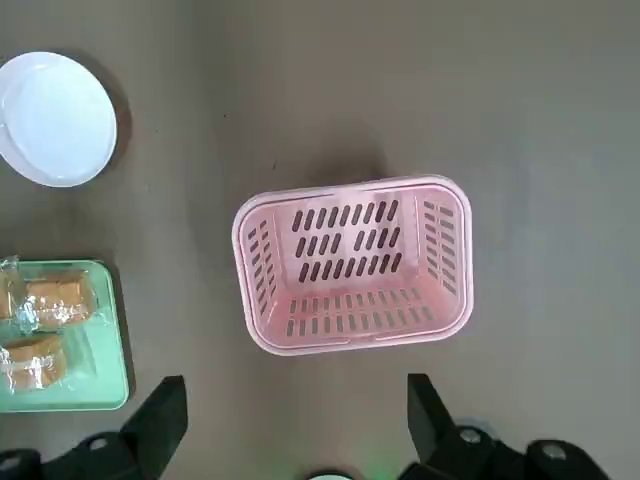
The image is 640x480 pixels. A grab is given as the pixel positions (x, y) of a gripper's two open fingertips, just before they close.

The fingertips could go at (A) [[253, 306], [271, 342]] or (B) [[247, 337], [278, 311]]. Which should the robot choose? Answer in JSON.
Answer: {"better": "B", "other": "finger_hits_object"}

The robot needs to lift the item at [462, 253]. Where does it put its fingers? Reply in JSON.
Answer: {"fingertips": [[345, 173], [348, 202]]}

